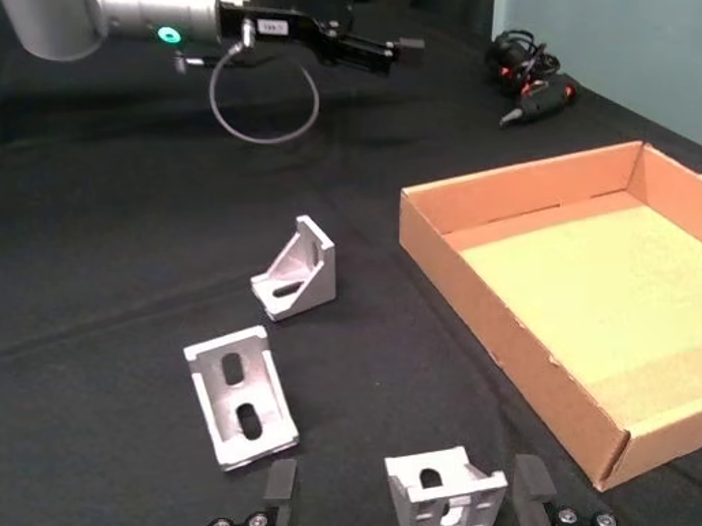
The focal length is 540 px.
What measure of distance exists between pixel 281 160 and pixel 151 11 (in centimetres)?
14.0

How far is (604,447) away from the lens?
21.1cm

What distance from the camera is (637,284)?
33.1 cm

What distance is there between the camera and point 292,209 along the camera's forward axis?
1.300 feet

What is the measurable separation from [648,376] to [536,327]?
62 mm

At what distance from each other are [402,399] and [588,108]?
0.428m

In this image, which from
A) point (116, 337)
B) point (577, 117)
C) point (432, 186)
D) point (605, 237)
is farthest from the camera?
point (577, 117)

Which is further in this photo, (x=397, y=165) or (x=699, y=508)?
(x=397, y=165)

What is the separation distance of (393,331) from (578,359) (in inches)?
3.96

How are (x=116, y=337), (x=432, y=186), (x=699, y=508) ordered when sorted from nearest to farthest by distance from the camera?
(x=699, y=508) < (x=116, y=337) < (x=432, y=186)

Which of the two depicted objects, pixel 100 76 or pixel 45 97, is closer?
pixel 45 97

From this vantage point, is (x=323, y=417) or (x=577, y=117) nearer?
(x=323, y=417)

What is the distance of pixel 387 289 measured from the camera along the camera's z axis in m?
0.325

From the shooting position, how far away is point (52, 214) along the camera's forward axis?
385 millimetres

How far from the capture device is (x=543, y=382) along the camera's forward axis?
0.242 metres

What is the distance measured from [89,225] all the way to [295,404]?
0.705 feet

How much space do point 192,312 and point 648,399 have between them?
24.7cm

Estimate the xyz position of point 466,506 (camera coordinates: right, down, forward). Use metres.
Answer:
(0.041, 0.087, 0.186)

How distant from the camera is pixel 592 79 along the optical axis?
3.034 feet

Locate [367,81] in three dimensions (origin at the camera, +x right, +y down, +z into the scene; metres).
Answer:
(0.018, -0.201, 0.601)

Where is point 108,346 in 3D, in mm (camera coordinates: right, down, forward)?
(-129, 45, 286)

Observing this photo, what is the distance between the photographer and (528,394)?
25.6 cm

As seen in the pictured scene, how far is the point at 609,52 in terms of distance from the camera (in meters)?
0.880
